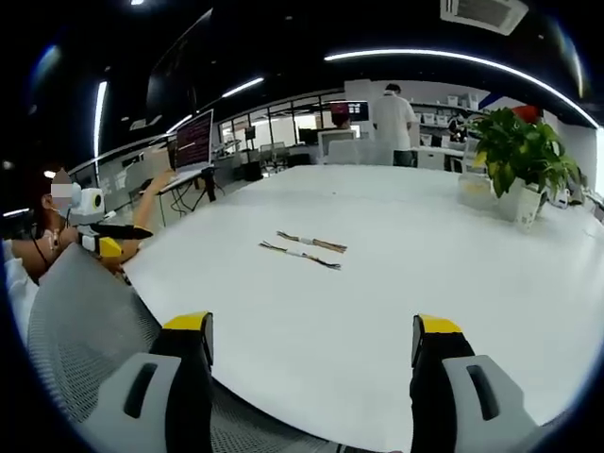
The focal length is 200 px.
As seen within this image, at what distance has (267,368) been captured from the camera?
16.8 centimetres

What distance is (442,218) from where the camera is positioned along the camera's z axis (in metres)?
0.415

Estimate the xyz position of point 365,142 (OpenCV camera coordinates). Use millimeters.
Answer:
(361, -559, 1147)

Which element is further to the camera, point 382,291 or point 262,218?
point 262,218

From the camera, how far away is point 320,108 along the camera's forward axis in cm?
512.8

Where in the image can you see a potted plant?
(517, 156)

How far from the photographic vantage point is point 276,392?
0.143 metres

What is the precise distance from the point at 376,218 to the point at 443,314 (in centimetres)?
29.5

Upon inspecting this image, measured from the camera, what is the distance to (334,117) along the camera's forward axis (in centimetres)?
283.1

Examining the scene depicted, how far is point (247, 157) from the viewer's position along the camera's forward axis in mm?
5225

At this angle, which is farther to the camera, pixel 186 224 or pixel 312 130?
pixel 312 130

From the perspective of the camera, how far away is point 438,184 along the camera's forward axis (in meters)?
0.678

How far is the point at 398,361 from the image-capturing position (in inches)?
6.09

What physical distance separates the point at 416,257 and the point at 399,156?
2.221 m

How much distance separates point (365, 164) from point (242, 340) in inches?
47.43

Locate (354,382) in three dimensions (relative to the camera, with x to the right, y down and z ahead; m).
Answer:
(0.043, 0.145, 0.145)

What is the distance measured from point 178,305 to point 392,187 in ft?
2.353
